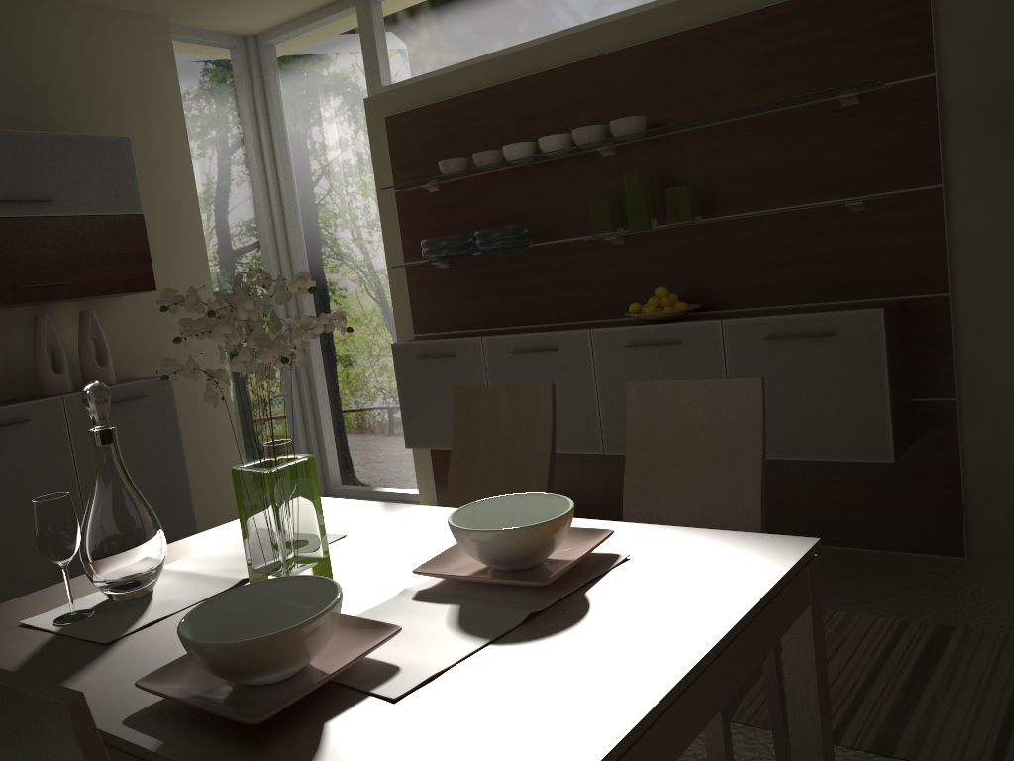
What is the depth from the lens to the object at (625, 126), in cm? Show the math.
Edges: (609, 129), (647, 121)
Real size across the view: about 16.6 cm
Size in the image = sqrt((647 - 609)^2 + (129 - 121)^2) = 39 px
Focal length: about 880 px
Depth = focal length * real size / size in the image = 880 * 16.6 / 39 = 374.6 cm
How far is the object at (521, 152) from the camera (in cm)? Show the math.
Edges: (502, 153), (537, 146)
Real size across the view: about 16.8 cm
Size in the image = sqrt((537 - 502)^2 + (153 - 146)^2) = 36 px
Depth = focal length * real size / size in the image = 880 * 16.8 / 36 = 410.7 cm
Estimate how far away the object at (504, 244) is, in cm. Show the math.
Edges: (476, 247), (531, 240)
Real size across the view: about 27.0 cm
Size in the image = sqrt((531 - 476)^2 + (247 - 240)^2) = 55 px
Depth = focal length * real size / size in the image = 880 * 27.0 / 55 = 432.0 cm
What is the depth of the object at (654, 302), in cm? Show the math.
Edges: (628, 310), (688, 304)
Real size across the view: about 26.5 cm
Size in the image = sqrt((688 - 628)^2 + (310 - 304)^2) = 60 px
Depth = focal length * real size / size in the image = 880 * 26.5 / 60 = 388.7 cm
